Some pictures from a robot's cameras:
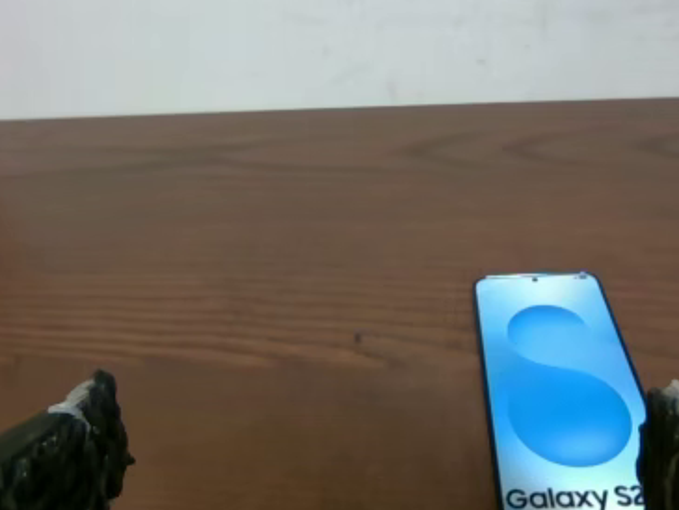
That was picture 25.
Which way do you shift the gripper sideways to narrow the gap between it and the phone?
right
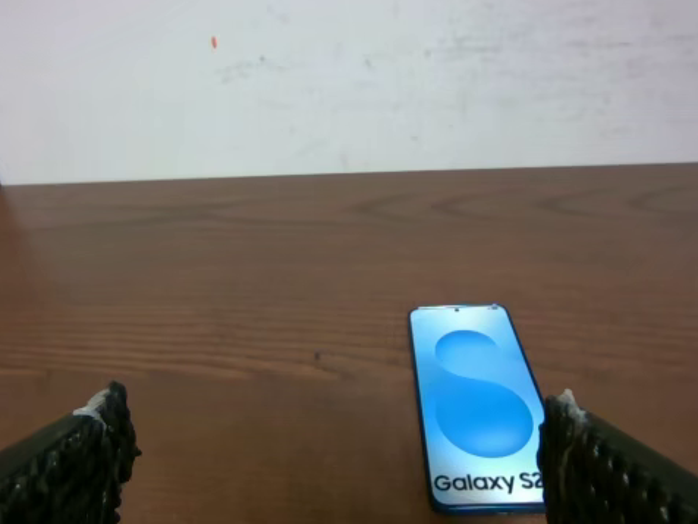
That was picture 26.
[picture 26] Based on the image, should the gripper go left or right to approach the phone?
right
